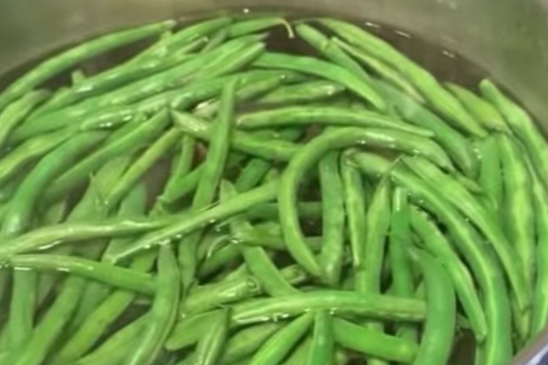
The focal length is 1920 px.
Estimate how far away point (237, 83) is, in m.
0.924
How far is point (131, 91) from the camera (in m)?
0.934
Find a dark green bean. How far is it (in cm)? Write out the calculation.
Pixel: (475, 260)
Edges: (373, 155), (512, 353)
Size in the image = √((512 − 373)² + (353 − 155)²) = 242 px
True size ≈ 10.3 cm
Distance from the camera = focal length × true size ÷ size in the image = 1920 × 10.3 ÷ 242 = 81.7 cm
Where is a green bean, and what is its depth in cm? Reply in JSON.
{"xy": [44, 75], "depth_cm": 96.3}
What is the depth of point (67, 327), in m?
0.835
